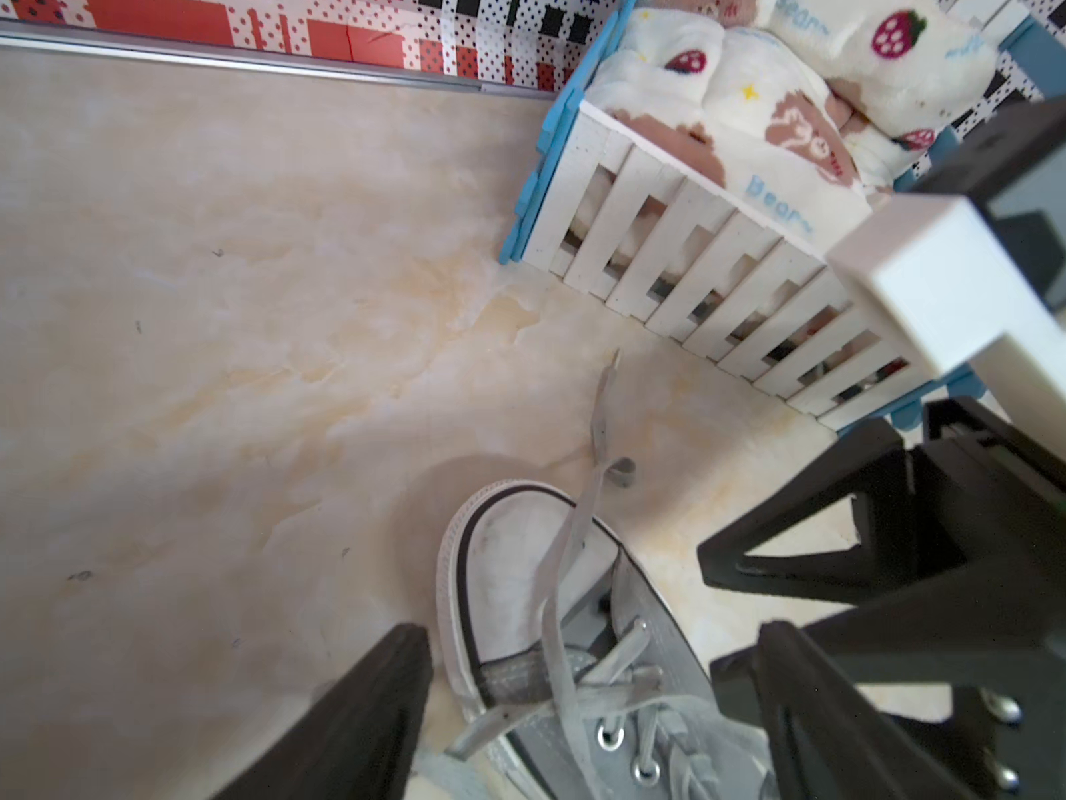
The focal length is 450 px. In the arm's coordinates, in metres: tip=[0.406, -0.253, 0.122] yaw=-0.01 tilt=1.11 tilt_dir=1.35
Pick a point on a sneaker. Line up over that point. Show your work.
Sneaker: pixel (579, 681)
Going straight down, the gripper lands at: (498, 676)
Gap right in the image ≈ 0.028 m
Gap up in the image ≈ -0.001 m
Image right, in the arm's axes = (cos(yaw), sin(yaw)) = (cos(-0.01), sin(-0.01)) = (1.000, -0.010)
Image up, in the arm's axes = (-sin(yaw), cos(yaw)) = (0.010, 1.000)
Move = gap right * image right + gap up * image up = 0.028 * (1.000, -0.010) + (-0.001) * (0.010, 1.000) = (0.028, -0.001) m
Target = tip + move = (0.406, -0.253) + (0.028, -0.001) = (0.434, -0.254) m
Length of the move = sqrt(0.028^2 + (-0.001)^2) = 0.028 m
Lined up to begin with (within 0.02 m)? 0.028 >= 0.02, so no
